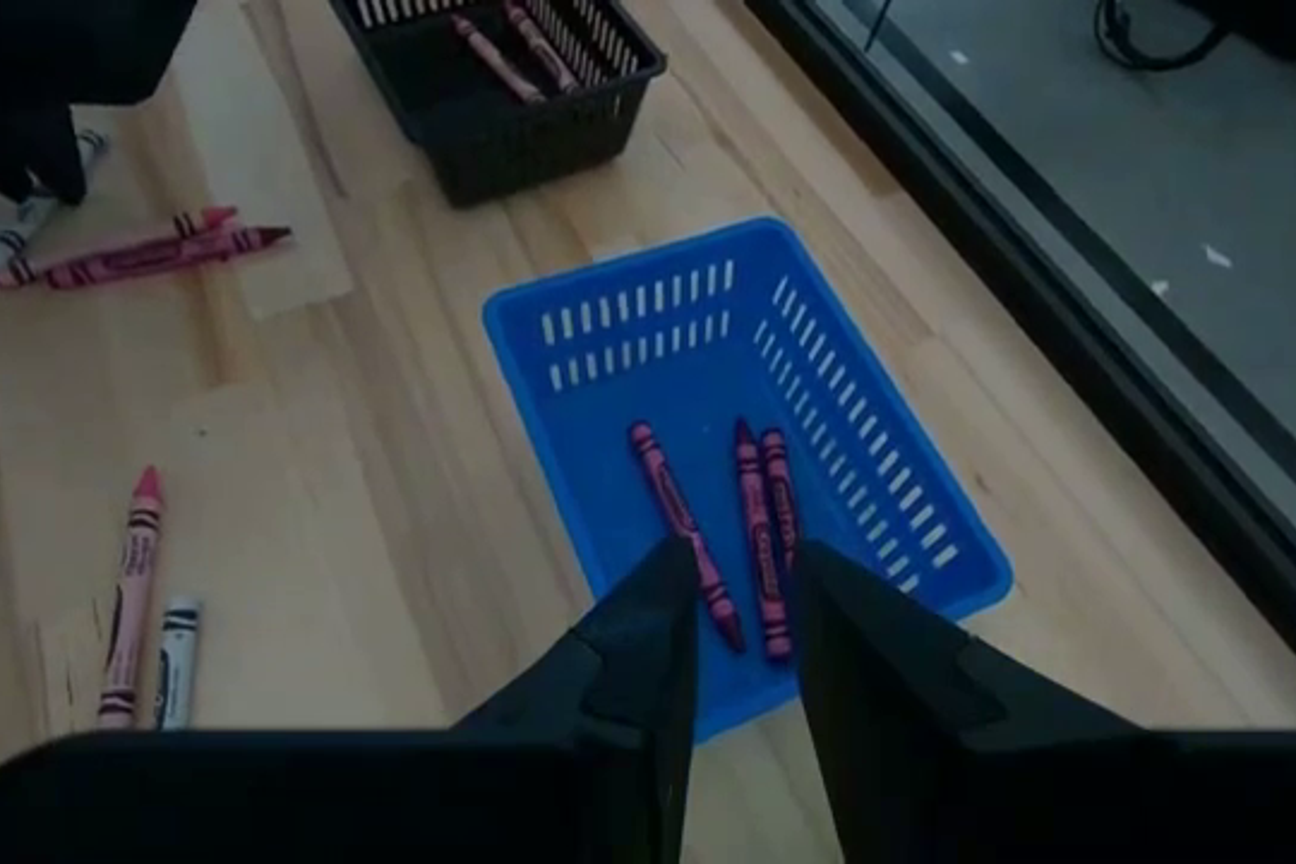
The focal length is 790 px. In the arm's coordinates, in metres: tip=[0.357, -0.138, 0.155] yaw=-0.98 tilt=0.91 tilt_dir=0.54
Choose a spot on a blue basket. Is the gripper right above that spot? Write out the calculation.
Blue basket: at (922, 514)
Going straight down, the gripper lands at: (673, 763)
Gap right in the picture ≈ 0.076 m
Gap up in the picture ≈ 0.070 m
Picture right, in the arm's axes = (cos(yaw), sin(yaw)) = (cos(-0.98), sin(-0.98)) = (0.557, -0.830)
Picture up, in the arm's axes = (-sin(yaw), cos(yaw)) = (0.830, 0.557)
Move = gap right × picture right + gap up × picture up = 0.076 × (0.557, -0.830) + 0.070 × (0.830, 0.557) = (0.100, -0.024) m
Target = tip + move = (0.357, -0.138) + (0.100, -0.024) = (0.457, -0.162) m
Distance to move = √(0.100² + (-0.024)²) = 0.103 m
Lined up (within 0.02 m)? 0.103 ≥ 0.02, so no
